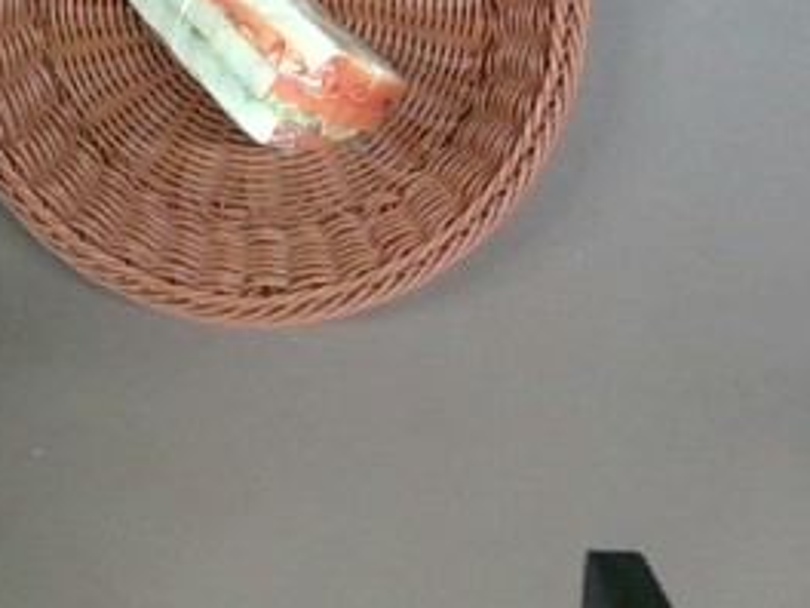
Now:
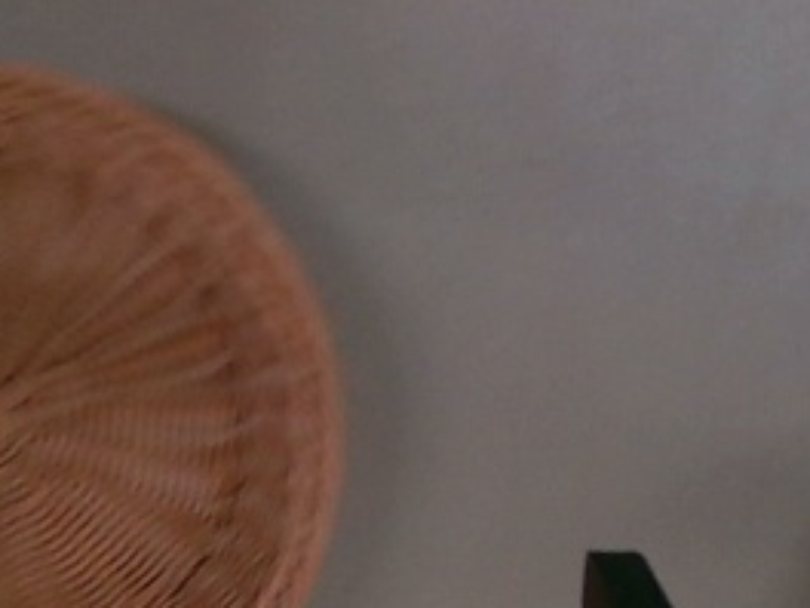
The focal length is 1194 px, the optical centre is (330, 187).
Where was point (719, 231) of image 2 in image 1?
out of view
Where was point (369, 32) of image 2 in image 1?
out of view
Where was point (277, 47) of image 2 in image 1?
out of view
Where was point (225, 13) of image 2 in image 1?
out of view
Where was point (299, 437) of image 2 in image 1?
out of view
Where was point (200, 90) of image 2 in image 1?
out of view
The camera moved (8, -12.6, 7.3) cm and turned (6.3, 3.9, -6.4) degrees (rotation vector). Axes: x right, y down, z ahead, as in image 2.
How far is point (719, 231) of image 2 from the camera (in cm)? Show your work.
In image 1: out of view, so can't triangulate
Depth ~ 51.5 cm
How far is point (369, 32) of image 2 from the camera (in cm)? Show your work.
In image 1: out of view, so can't triangulate
Depth ~ 50.3 cm
